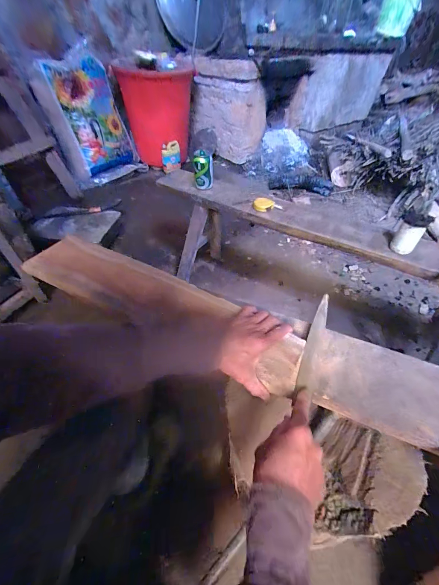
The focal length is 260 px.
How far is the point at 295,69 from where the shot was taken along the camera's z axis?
2056 mm

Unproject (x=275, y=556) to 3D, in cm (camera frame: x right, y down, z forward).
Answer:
(4.9, 23.0, 22.8)

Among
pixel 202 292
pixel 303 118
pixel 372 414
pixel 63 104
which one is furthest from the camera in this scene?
pixel 303 118

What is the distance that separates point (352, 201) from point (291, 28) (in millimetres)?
1382

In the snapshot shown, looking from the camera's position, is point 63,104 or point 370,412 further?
point 63,104

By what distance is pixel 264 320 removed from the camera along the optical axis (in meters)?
0.470

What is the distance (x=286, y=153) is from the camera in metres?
2.175

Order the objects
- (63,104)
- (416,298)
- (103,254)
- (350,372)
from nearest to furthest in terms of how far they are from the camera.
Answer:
(350,372)
(103,254)
(416,298)
(63,104)

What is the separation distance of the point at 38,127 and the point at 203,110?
1.171m

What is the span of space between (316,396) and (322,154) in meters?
2.165

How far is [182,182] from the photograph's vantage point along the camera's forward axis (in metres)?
0.965

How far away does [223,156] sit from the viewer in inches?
87.57

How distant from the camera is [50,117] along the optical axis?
66.67 inches

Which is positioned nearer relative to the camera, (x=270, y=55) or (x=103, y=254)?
(x=103, y=254)

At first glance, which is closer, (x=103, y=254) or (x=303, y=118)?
(x=103, y=254)

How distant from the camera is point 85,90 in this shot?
1636 mm

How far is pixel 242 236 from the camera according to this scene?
4.866ft

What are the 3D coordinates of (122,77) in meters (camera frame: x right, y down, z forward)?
(-0.760, -1.686, 2.046)

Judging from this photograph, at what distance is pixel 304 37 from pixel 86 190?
2.014m

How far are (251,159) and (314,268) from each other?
1.296m

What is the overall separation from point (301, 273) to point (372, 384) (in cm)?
92.2

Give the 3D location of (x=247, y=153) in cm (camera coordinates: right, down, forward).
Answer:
(22.5, -112.3, 210.6)

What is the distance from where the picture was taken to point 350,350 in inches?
19.33
